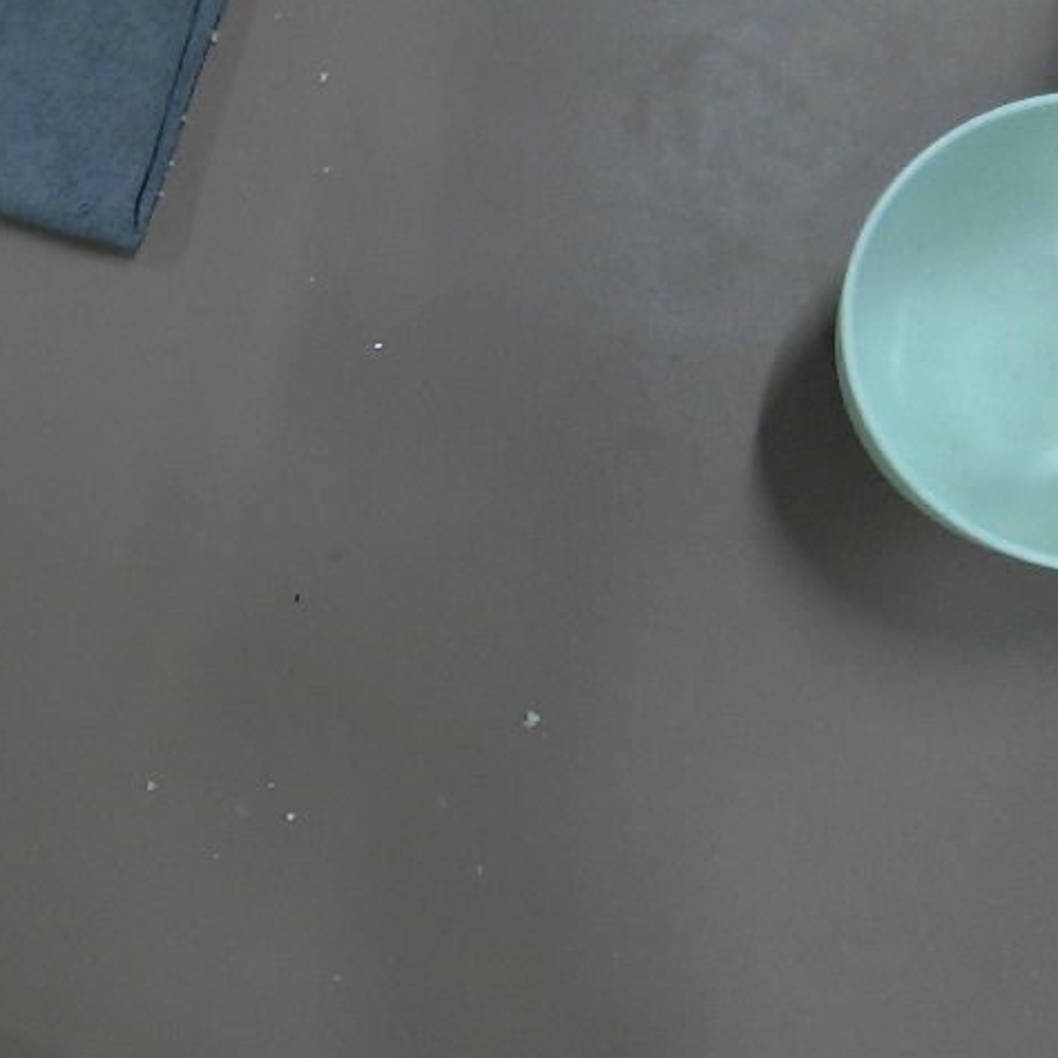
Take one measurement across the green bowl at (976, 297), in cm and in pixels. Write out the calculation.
Real span: about 11.7 cm
Edge pixels: (975, 119), (975, 541)
Apparent span = 541 - 119 = 422 px
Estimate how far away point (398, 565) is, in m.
0.35
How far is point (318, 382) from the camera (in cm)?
36.2
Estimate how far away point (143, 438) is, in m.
0.37
